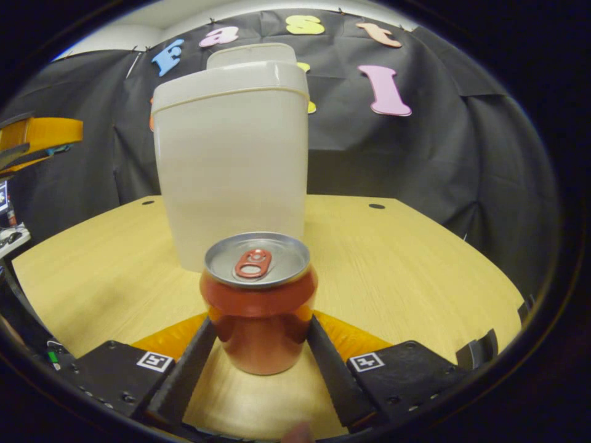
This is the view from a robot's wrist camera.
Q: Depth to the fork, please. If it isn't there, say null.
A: null
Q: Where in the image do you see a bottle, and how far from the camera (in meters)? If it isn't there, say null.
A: null
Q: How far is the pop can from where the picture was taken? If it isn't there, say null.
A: 0.081 m
